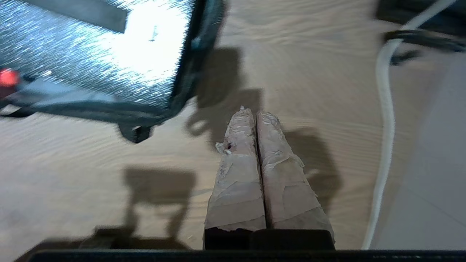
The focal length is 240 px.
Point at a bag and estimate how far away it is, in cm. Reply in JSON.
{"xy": [106, 55], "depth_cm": 24.6}
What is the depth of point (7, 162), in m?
0.401
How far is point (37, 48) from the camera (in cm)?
23.3
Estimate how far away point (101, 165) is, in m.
0.433
